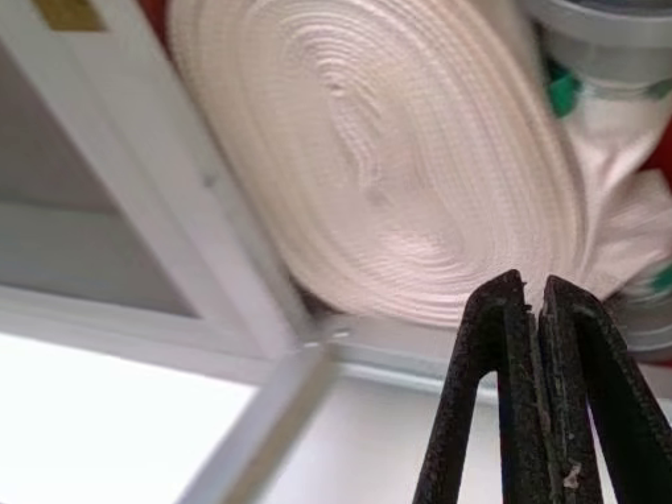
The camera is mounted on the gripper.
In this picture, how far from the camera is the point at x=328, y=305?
approximately 58.3 cm

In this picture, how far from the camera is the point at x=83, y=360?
approximately 73.6 cm

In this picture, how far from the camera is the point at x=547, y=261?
approximately 46.5 cm

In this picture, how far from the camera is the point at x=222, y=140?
approximately 48.3 cm

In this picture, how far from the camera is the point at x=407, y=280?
approximately 53.1 cm

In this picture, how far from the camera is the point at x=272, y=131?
approximately 47.3 cm

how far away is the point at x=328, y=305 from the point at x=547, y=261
approximately 17.1 cm

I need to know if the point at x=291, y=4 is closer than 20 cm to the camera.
no

